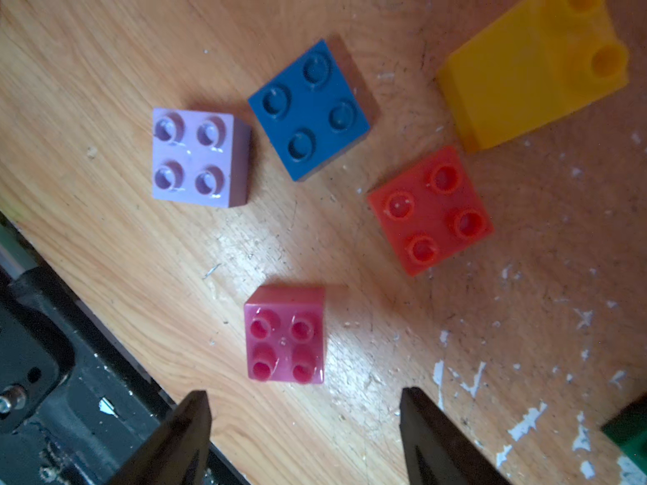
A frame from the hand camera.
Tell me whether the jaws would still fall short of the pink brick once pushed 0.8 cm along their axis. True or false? true
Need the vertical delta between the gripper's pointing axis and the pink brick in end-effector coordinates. up 1.0 cm
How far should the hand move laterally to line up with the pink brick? left 0.9 cm
